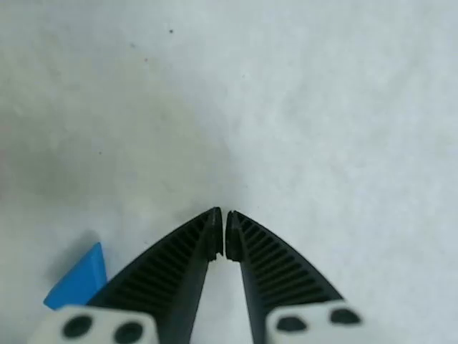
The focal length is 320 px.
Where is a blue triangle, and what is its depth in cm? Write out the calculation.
Pixel: (86, 277)
Opposite edges: (56, 309), (103, 260)
Size in pixels = sqrt((103 - 56)**2 + (309 - 260)**2) = 68 px
True size ~ 2.6 cm
Depth = focal length * true size / size in pixels = 320 * 2.6 / 68 = 12.2 cm
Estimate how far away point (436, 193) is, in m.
0.120
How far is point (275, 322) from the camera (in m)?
0.073
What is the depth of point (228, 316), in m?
0.142
